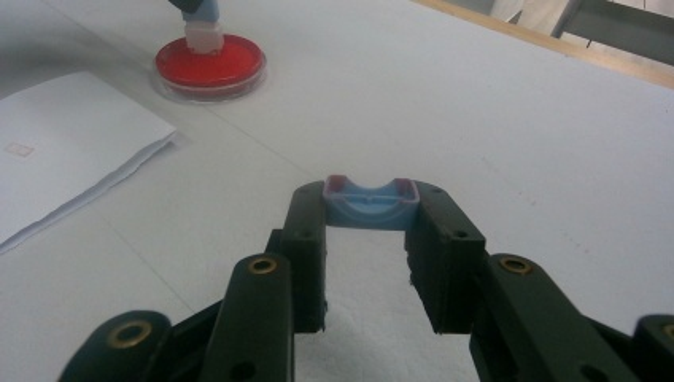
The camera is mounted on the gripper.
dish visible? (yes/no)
Yes.
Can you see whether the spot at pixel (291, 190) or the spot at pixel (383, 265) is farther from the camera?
The spot at pixel (291, 190).
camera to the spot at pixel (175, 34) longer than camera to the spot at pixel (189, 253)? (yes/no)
Yes.
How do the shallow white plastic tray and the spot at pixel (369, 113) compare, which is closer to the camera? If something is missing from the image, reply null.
null
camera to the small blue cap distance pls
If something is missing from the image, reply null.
0.085 m.
